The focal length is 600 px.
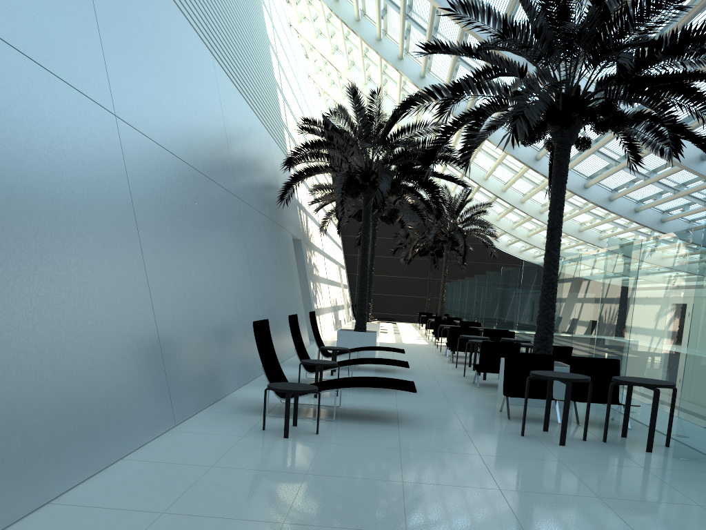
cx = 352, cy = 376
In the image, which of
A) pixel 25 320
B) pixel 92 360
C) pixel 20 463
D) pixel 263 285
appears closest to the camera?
pixel 20 463

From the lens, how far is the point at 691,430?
21.4ft

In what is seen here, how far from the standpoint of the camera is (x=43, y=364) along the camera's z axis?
14.0ft

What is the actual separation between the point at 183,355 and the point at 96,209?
83.8 inches

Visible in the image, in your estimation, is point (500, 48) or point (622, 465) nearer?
point (622, 465)

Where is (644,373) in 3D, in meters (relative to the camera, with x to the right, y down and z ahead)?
(4.17, -0.05, 8.60)

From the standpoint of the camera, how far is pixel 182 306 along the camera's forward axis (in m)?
7.33

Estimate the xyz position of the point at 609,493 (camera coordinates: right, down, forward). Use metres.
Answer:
(2.20, 1.00, 5.15)

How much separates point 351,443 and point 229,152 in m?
7.16

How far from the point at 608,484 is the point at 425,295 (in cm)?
3503

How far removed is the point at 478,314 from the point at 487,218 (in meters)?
11.4

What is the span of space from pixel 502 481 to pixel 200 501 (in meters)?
2.61

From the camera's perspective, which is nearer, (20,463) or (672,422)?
(20,463)

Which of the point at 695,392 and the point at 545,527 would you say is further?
the point at 695,392

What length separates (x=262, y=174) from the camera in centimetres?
1407

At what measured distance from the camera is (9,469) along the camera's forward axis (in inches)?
148

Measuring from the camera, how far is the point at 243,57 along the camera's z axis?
13.8m

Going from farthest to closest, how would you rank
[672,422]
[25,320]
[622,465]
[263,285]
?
[263,285]
[672,422]
[622,465]
[25,320]

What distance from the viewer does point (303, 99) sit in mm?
26971

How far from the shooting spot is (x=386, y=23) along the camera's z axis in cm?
1964

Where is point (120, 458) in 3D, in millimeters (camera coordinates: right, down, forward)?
(-2025, 712, 5246)

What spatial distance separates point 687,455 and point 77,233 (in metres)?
6.48

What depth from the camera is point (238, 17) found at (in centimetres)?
1406
